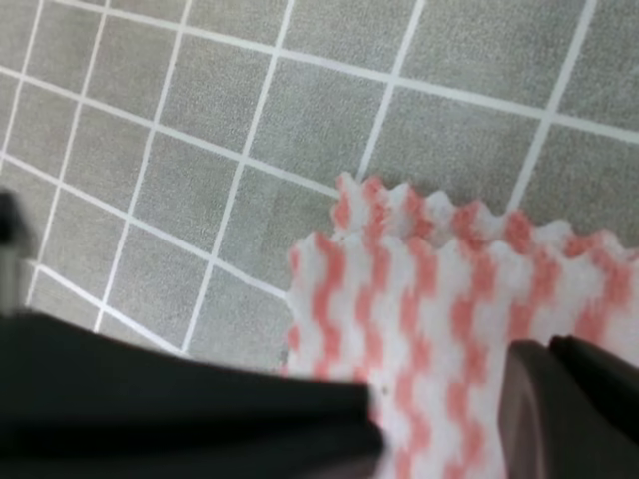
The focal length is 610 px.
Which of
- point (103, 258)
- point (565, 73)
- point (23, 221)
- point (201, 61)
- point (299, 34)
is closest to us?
point (565, 73)

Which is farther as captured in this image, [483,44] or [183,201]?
[183,201]

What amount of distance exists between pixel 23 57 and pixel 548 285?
25.2 centimetres

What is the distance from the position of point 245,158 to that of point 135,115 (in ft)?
0.19

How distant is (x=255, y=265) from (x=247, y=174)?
0.03m

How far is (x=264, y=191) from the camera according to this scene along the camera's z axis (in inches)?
8.16

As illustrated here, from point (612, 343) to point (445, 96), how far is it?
0.08 metres

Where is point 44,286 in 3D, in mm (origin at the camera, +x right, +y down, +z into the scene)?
(-116, 13, 270)

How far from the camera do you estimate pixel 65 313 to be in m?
0.26

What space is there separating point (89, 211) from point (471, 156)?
0.530 ft

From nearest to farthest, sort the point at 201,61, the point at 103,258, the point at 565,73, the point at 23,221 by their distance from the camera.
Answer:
the point at 565,73
the point at 201,61
the point at 103,258
the point at 23,221

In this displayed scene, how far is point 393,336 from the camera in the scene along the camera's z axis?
17.3 centimetres

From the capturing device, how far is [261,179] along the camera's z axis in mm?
208

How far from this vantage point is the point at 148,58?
239 mm

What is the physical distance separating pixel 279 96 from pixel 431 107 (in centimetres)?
5.5

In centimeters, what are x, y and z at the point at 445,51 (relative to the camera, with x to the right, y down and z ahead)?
(3.9, -5.9, 17.5)

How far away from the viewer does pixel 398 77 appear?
7.17 inches

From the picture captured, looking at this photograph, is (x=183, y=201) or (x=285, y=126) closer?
(x=285, y=126)

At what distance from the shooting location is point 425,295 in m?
0.17

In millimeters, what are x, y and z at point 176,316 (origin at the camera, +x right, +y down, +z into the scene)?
(-50, 23, 228)

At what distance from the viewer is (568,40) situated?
158 mm

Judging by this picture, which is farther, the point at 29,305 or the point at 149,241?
the point at 29,305

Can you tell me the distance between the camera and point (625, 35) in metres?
0.15
